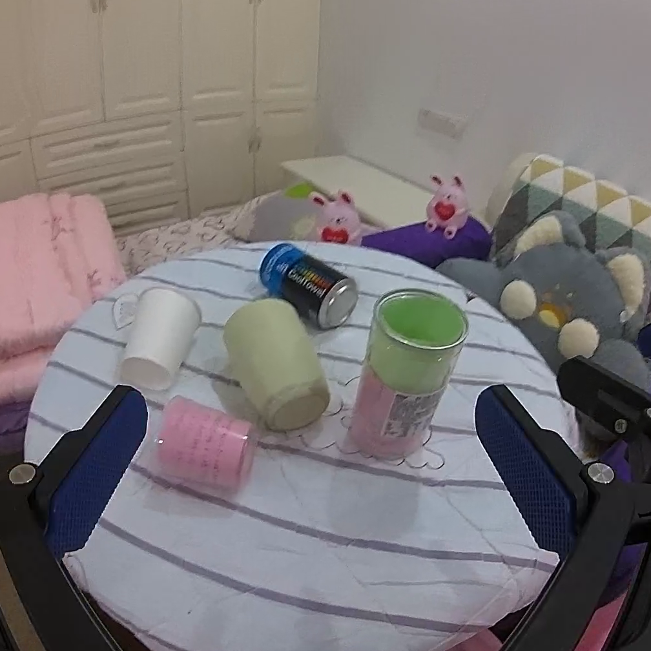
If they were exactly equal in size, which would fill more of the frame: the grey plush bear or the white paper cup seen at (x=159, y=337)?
the white paper cup
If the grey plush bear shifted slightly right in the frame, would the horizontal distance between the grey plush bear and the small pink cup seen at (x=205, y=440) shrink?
no
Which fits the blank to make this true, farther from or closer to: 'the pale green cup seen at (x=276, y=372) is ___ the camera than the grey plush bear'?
closer to
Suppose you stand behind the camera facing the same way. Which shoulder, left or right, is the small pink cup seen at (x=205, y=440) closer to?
left
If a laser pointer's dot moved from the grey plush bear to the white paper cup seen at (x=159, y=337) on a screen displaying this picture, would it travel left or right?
left
